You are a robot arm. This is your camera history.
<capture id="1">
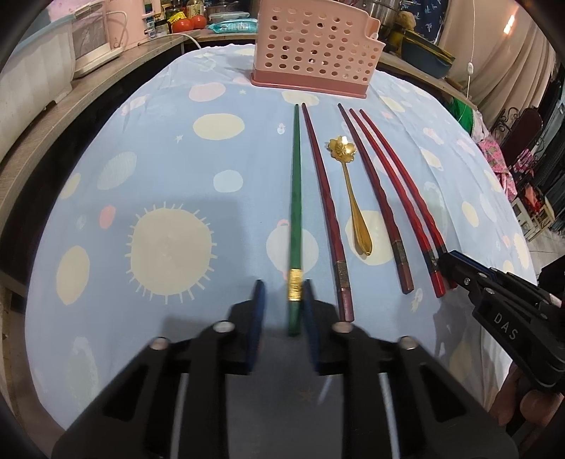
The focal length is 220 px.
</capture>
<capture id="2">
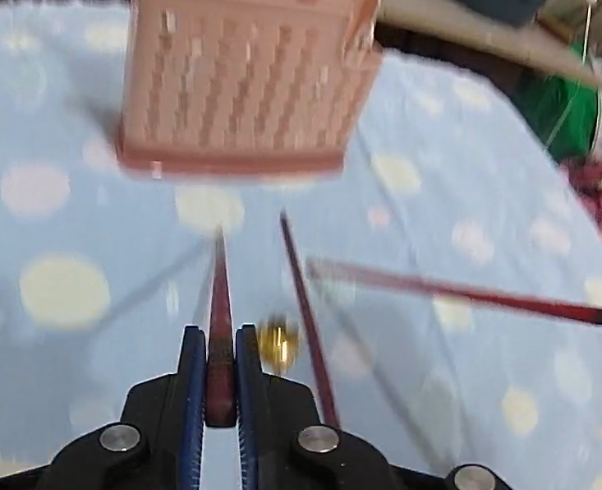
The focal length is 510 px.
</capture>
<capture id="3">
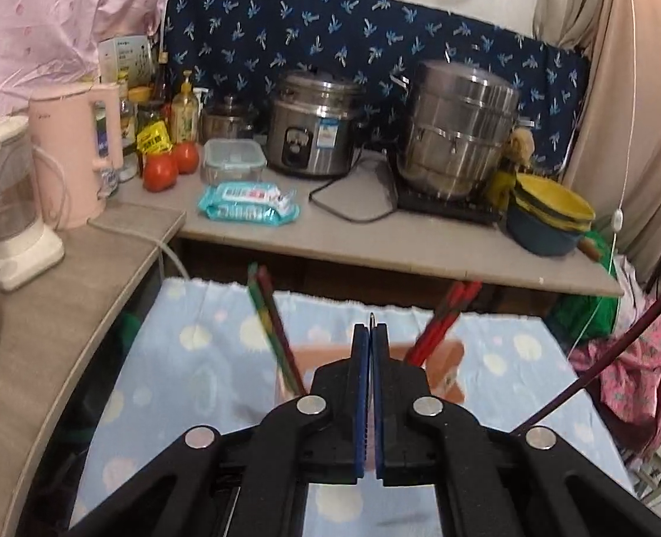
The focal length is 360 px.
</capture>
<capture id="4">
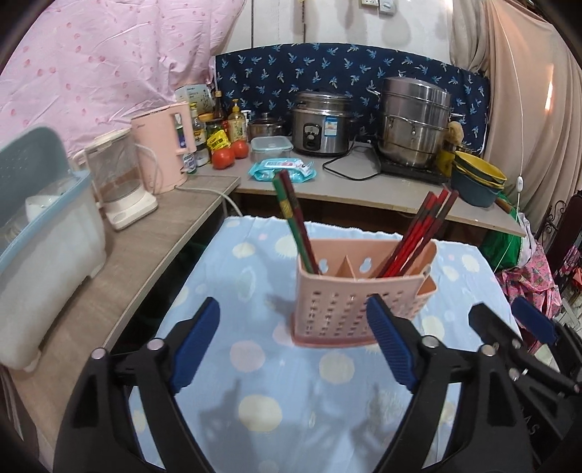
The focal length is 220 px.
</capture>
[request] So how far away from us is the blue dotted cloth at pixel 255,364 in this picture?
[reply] ~10.3 in.
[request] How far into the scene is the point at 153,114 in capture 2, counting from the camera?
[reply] ~12.7 in.
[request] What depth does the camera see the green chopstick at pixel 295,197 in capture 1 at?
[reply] ~6.3 in.
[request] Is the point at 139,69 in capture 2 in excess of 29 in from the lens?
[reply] No.
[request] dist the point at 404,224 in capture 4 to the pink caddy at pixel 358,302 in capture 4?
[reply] ~23.1 in.
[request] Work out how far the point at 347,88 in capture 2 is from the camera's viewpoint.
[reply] ~13.9 in.
